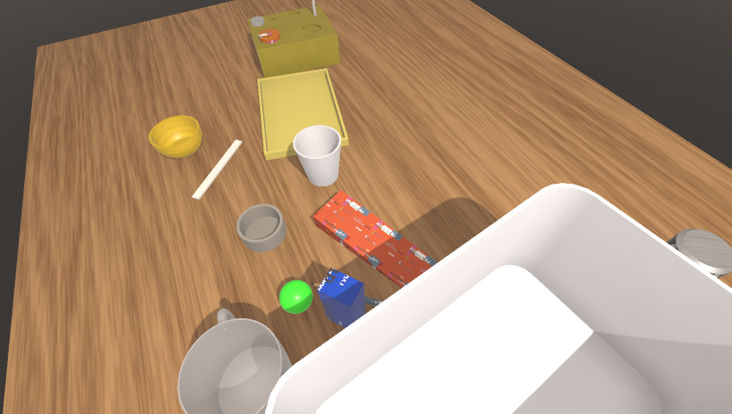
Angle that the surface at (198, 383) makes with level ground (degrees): 87
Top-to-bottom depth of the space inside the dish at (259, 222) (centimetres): 2.8
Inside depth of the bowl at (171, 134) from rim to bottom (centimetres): 3.8
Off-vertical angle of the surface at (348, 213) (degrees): 82
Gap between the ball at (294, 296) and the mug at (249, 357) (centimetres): 3.9
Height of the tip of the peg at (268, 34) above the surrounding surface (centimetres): 0.9
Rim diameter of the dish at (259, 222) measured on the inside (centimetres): 5.9
